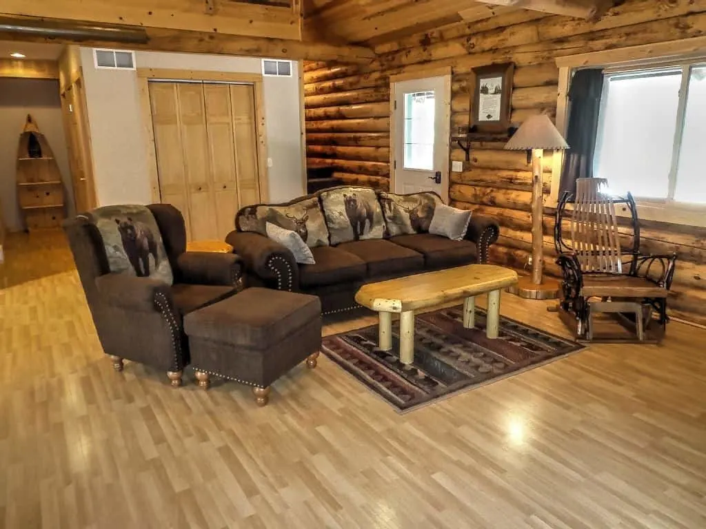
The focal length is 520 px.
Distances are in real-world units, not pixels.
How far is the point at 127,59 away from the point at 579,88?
4.35 metres

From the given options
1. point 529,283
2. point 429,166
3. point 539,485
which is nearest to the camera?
point 539,485

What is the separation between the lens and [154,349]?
119 inches

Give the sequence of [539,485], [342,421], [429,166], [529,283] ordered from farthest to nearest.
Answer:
[429,166] > [529,283] > [342,421] > [539,485]

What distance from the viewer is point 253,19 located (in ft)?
19.0

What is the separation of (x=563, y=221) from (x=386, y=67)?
316cm

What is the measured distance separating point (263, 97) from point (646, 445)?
5222 mm

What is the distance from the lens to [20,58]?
7.30 meters

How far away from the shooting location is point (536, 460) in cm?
235

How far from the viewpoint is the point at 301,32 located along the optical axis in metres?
6.10

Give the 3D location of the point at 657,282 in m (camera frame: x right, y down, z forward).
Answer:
(2.15, 0.13, 3.68)

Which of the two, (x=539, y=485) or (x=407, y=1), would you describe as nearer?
(x=539, y=485)

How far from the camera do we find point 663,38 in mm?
3820

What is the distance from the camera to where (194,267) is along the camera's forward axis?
11.8 feet

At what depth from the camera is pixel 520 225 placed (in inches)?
206

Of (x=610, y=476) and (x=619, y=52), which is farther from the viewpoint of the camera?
(x=619, y=52)

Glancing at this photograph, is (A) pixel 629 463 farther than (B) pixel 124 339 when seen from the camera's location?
No

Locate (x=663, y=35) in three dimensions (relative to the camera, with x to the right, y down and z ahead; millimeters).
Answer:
(2276, -1680, 3820)

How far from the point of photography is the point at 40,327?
161 inches

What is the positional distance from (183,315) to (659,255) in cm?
326

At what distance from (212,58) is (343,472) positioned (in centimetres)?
493

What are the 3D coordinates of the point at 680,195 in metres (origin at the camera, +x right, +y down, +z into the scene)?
(2.51, -0.53, 4.00)

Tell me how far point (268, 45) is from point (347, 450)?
4.88m
